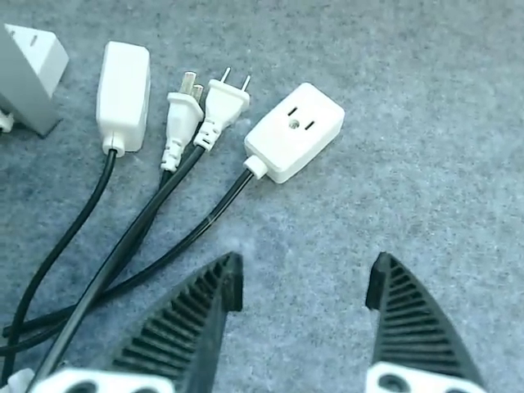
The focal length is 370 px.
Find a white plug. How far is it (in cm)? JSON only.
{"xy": [225, 97], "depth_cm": 19.7}
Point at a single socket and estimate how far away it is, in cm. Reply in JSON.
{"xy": [293, 129], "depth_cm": 18.1}
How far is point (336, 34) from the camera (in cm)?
23.5
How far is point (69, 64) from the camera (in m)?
0.214
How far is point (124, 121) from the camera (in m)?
0.171
